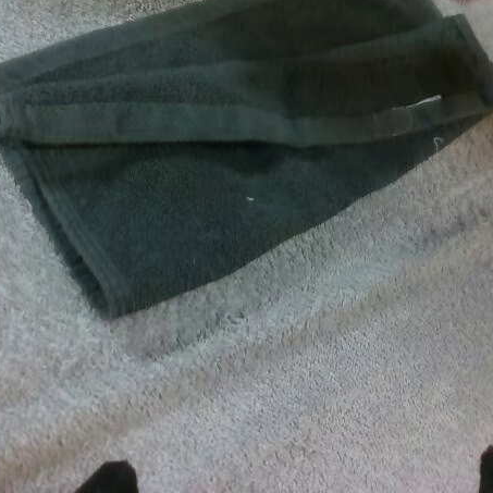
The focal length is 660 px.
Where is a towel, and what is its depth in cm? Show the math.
Position in the image: (181, 139)
Opposite edges: (203, 2), (294, 235)
Size in pixels = √((294 − 203)² + (235 − 2)²) = 250 px
Actual size ≈ 12.6 cm
Distance from the camera = focal length × actual size ÷ size in pixels = 660 × 12.6 ÷ 250 = 33.3 cm
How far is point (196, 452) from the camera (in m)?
0.273
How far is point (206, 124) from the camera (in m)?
0.317
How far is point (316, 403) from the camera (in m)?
0.303
